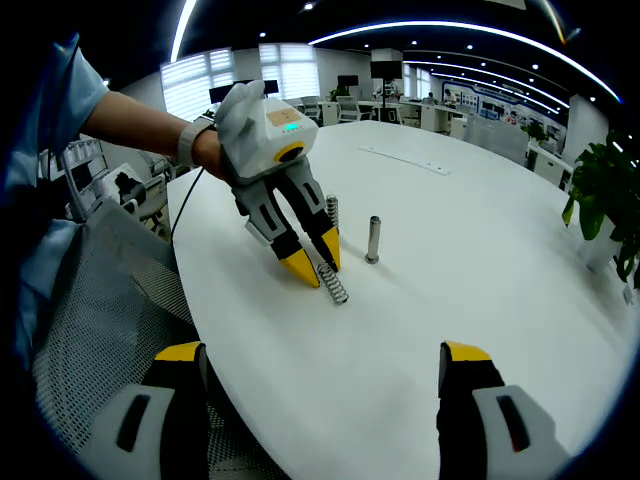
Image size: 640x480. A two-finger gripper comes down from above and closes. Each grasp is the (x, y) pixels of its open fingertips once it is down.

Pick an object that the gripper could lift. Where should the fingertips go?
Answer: [[362, 246], [384, 236]]

